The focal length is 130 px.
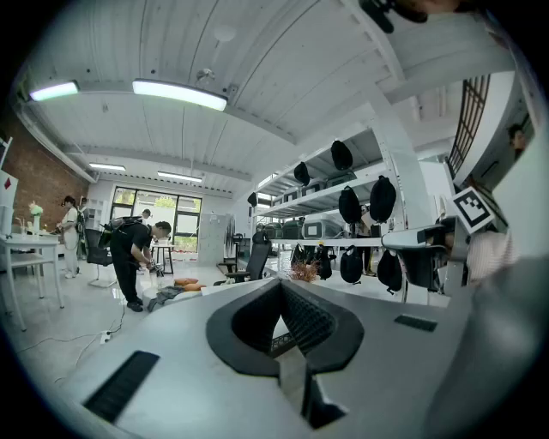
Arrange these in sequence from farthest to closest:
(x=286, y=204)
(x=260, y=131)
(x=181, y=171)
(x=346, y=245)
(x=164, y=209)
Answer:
(x=164, y=209), (x=181, y=171), (x=260, y=131), (x=286, y=204), (x=346, y=245)

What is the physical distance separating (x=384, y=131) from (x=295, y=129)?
170.9cm

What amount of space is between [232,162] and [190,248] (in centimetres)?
348.9

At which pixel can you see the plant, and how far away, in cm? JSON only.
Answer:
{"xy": [303, 273], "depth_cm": 71.6}

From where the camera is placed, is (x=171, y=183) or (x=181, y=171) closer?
(x=181, y=171)

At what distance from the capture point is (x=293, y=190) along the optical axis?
1601mm

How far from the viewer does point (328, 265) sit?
925 millimetres

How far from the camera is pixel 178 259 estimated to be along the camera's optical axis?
3.570 m

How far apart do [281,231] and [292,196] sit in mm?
524

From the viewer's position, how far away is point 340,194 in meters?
1.087

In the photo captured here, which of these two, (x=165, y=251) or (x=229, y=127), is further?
(x=165, y=251)

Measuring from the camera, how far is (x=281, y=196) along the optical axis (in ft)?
6.170

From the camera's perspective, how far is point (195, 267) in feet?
12.111

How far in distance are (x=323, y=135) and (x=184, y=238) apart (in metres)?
5.291

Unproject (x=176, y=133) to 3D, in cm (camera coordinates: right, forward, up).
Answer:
(-195.2, 186.3, 166.3)

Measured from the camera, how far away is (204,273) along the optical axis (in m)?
3.213

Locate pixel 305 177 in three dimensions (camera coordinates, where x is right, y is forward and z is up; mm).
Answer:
(283, 1224, 412)

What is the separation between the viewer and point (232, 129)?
6.633ft
